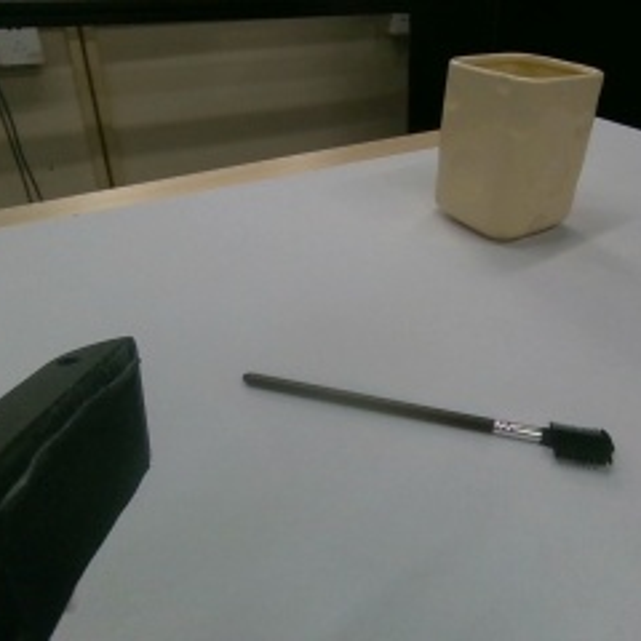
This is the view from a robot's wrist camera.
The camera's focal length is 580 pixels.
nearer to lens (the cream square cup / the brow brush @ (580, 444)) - The brow brush.
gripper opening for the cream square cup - 9.6 centimetres.
